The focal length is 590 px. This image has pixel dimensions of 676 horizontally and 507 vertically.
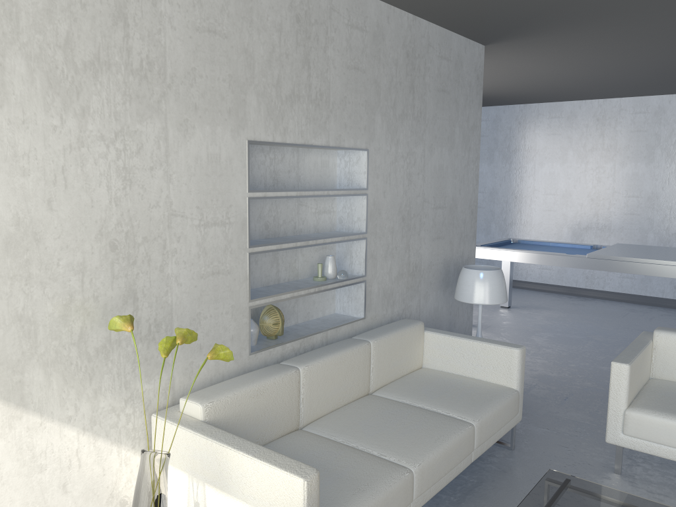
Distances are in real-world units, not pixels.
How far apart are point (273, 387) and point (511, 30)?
9.44 ft

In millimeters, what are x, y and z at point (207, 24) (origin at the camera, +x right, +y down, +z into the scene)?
(-528, -926, 2369)

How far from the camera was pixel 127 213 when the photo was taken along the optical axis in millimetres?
2161

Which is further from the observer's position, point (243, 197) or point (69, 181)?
point (243, 197)

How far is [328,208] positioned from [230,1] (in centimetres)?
132

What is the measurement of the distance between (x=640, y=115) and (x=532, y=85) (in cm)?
172

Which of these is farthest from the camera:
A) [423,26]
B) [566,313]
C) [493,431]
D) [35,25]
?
[566,313]

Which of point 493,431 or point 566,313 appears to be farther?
point 566,313

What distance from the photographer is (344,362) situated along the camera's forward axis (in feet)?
9.56

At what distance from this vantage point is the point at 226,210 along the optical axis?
254cm

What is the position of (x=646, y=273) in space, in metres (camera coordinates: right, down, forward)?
(2.61, 0.17, 4.94)

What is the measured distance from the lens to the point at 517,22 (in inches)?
147

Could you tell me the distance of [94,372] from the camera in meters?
2.11

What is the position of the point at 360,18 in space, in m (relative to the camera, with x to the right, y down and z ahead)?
(0.12, -1.27, 3.16)

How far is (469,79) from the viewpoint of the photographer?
4.24 m

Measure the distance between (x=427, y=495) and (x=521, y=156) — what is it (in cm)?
629

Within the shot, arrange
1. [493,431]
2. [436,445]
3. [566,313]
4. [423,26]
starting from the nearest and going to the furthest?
[436,445] → [493,431] → [423,26] → [566,313]

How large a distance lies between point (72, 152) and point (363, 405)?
1793 mm

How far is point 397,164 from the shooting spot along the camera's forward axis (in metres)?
3.58

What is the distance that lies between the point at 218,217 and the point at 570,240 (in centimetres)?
623

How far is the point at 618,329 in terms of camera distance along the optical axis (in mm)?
5989

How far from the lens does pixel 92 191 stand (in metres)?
2.05

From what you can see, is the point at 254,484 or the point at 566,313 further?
the point at 566,313
